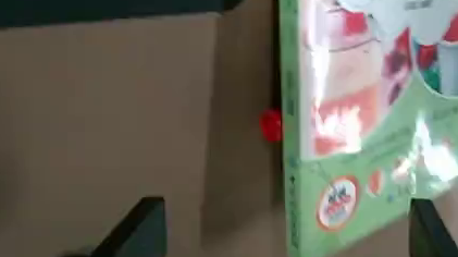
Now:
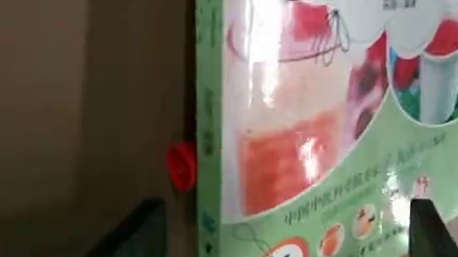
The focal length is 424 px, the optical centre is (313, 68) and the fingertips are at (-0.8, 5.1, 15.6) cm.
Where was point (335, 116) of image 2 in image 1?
[373, 89]
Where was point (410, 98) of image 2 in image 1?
[431, 75]
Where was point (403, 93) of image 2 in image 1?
[425, 71]
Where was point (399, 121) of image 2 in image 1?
[423, 93]
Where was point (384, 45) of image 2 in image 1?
[408, 36]
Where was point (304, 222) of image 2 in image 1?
[354, 165]
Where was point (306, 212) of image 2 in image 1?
[355, 158]
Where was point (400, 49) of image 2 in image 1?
[421, 38]
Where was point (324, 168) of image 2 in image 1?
[367, 126]
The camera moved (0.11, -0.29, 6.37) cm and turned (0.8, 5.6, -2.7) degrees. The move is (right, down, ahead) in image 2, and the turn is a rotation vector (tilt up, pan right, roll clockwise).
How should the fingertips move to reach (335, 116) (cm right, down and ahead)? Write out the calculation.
Match in image 1: (373, 89)
Lens distortion: small
Corrected for the turn = (373, 89) rotated by (-0.8, -5.6, 2.7) degrees = (330, 97)
Shift in y = 97 - 116 = -19 px
Pixels from centre = 97 - 68 = 29 px
Depth = (focal length * move down - pixels from centre * move ahead) / shift = (424 * (-0.29) - 29 * 6.37) / (-19) = (-122.96 - 184.73) / (-19) = -307.69 / (-19) = 16.2 cm
Right of the camera = (x - centre x) * depth / focal length = (335 - 313) * 16.2 / 424 = 0.8 cm
Down from the camera = (y - centre y) * depth / focal length = (116 - 68) * 16.2 / 424 = 1.8 cm
From the fingertips = (right, down, depth) - fingertips = (0.8, 1.8, 16.2) - (-0.8, 5.1, 15.6) = (1.6, -3.3, 0.6) cm
Would closing now pinch that exact spot? no
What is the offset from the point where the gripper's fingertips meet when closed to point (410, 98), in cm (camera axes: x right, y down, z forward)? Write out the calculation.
Match in image 1: (431, 75)
Lens distortion: small
Corrected for the turn = (431, 75) rotated by (-0.8, -5.6, 2.7) degrees = (387, 85)
Shift in x = 387 - 410 = -23 px
Pixels from centre = 387 - 313 = 74 px
Depth = (focal length * move right - pixels from centre * move ahead) / shift = (424 * 0.11 - 74 * 6.37) / (-23) = (46.64 - 471.38) / (-23) = -424.74 / (-23) = 18.5 cm
Right of the camera = (x - centre x) * depth / focal length = (410 - 313) * 18.5 / 424 = 4.2 cm
Down from the camera = (y - centre y) * depth / focal length = (98 - 68) * 18.5 / 424 = 1.3 cm
From the fingertips = (right, down, depth) - fingertips = (4.2, 1.3, 18.5) - (-0.8, 5.1, 15.6) = (5.0, -3.8, 2.9) cm
Would closing now pinch that exact spot? no
